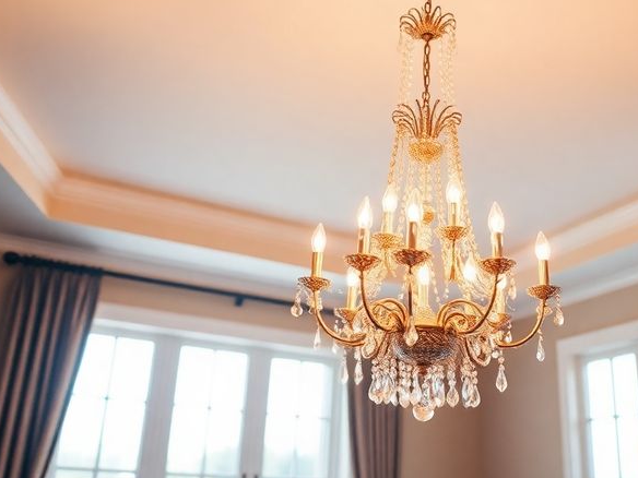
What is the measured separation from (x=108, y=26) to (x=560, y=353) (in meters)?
3.44

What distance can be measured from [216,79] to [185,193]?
4.04 feet

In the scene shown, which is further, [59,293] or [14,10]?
[59,293]

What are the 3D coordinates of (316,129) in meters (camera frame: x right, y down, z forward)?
(-0.01, -0.50, 3.47)

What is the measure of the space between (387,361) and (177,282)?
2.73m

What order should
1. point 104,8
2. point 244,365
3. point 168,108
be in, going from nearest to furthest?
1. point 104,8
2. point 168,108
3. point 244,365

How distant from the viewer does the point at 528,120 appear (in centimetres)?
326

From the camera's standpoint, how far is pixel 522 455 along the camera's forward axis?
16.6 ft

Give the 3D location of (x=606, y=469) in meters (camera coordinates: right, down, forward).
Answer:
(1.76, 1.42, 4.49)

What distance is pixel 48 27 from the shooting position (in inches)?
114

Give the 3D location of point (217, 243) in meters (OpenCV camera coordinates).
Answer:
(-0.58, 0.03, 4.50)

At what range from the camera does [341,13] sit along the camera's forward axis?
268 cm

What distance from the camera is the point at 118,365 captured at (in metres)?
4.80

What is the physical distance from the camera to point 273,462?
5.01 meters

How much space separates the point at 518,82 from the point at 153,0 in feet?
4.66

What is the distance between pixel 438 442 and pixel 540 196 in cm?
221

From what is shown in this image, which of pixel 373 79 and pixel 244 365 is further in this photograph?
pixel 244 365

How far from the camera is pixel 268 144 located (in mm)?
3637

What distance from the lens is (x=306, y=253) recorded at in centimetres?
474

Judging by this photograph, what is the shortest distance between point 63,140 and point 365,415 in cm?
260

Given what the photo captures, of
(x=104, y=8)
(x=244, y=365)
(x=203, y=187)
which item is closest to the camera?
(x=104, y=8)

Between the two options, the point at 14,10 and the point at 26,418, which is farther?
the point at 26,418

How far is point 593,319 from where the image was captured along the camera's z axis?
15.4 feet
